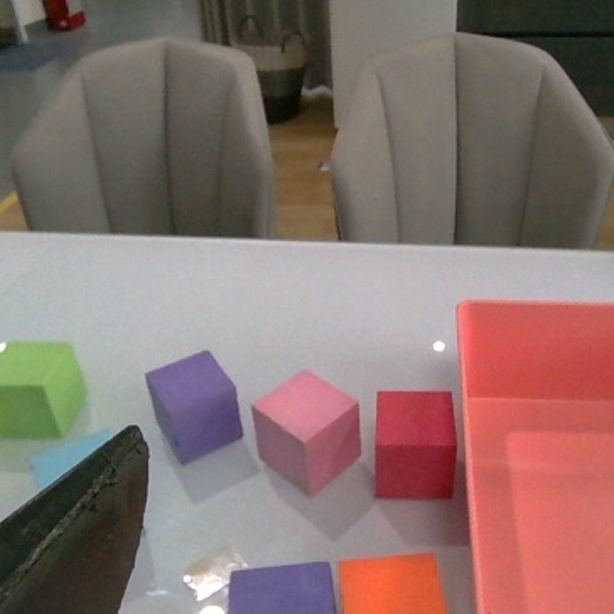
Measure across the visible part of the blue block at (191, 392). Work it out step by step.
Real span: about 8.1 cm
Edges: (179, 361), (214, 449)
Apparent span = sqrt((214 - 179)^2 + (449 - 361)^2) = 95 px
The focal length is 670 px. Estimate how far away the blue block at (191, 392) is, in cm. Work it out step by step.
Depth = focal length * real span / apparent span = 670 * 8.1 / 95 = 57.1 cm
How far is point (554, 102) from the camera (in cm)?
100.7
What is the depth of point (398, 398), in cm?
54.5
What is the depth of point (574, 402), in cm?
62.2
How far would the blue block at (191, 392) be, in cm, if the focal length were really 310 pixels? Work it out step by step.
Depth = focal length * real span / apparent span = 310 * 8.1 / 95 = 26.4 cm
